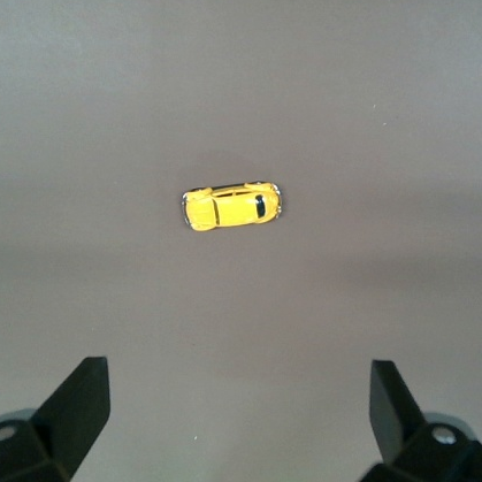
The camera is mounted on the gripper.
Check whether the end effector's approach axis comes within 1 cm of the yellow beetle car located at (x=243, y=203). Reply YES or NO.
NO
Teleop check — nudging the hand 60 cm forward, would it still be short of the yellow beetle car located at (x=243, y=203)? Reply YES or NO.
NO
